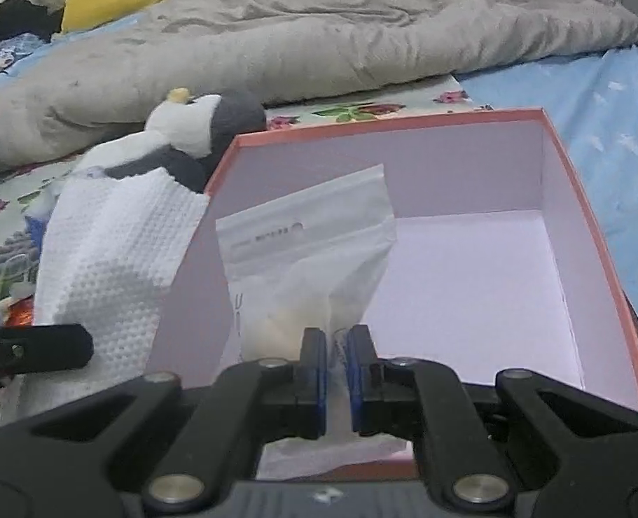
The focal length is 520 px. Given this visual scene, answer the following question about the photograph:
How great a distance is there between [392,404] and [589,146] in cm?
59.5

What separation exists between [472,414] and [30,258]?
601mm

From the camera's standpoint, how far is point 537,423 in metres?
0.073

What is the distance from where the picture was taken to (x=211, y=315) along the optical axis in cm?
43.8

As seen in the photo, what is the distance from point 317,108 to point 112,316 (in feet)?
1.949

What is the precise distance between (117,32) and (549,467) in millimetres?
1385

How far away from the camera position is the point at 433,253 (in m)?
0.496

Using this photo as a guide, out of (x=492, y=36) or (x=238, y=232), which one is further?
(x=492, y=36)

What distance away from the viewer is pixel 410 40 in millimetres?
742

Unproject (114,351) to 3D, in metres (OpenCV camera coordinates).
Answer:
(-0.090, 0.042, 0.215)

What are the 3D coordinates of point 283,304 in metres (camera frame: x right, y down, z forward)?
(-0.011, 0.014, 0.159)

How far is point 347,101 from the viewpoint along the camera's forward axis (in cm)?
75.5

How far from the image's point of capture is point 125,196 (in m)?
0.255

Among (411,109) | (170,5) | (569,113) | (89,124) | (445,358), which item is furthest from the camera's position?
(170,5)

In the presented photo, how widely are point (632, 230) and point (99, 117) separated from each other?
78.6cm

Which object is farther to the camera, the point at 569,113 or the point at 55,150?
the point at 55,150

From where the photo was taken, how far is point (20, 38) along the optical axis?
1.620 meters

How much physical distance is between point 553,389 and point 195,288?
0.359 meters

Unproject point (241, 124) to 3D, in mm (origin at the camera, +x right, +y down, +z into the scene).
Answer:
(-93, -161, 607)

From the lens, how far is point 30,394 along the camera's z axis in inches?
7.50

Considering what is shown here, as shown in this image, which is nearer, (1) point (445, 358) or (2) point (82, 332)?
(2) point (82, 332)

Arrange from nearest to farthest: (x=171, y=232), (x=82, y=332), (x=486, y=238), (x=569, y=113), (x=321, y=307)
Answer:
(x=321, y=307), (x=82, y=332), (x=171, y=232), (x=486, y=238), (x=569, y=113)

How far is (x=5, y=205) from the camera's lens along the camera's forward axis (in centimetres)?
74.7
